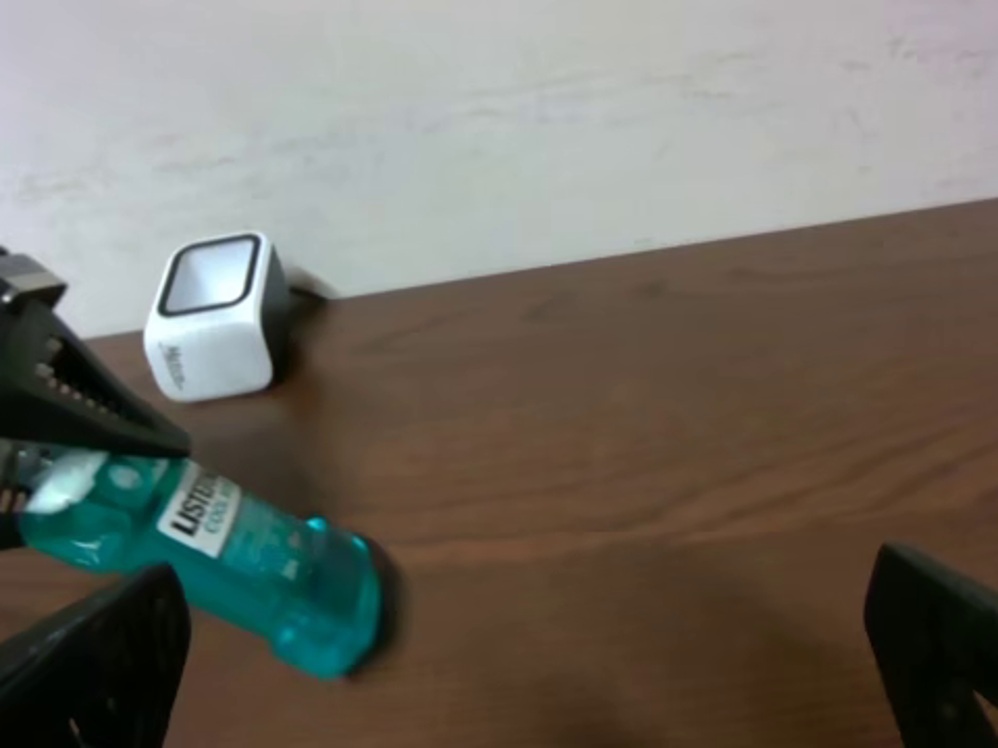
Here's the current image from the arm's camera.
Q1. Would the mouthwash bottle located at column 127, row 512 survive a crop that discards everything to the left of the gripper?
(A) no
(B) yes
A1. A

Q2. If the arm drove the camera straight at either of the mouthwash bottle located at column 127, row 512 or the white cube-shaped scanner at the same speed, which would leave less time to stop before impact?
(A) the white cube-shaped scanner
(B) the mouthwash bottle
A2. B

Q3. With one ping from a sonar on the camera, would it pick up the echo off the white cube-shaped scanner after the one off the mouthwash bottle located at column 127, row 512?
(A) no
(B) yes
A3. B

